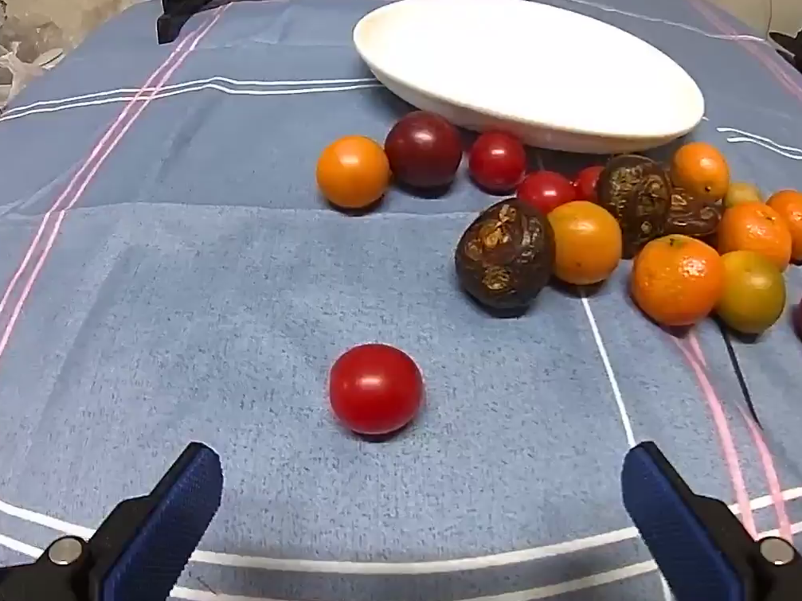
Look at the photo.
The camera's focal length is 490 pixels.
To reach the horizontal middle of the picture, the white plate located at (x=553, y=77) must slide left.
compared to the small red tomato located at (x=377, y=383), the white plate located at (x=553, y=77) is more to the right in this shot.
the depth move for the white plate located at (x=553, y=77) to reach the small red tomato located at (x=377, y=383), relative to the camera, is closer
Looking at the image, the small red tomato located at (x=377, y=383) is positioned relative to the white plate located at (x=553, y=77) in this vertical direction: down.
